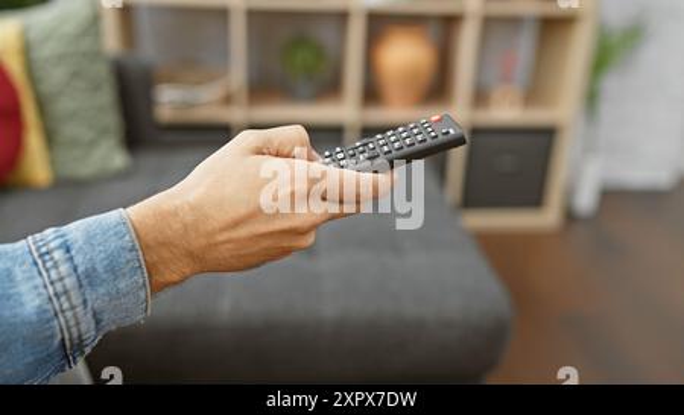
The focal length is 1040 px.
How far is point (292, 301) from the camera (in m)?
2.030
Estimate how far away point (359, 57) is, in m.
3.195
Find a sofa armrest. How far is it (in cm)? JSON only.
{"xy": [136, 99], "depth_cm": 271.7}
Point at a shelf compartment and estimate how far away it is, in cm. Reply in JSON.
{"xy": [275, 78], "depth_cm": 334.1}
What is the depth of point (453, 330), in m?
2.045
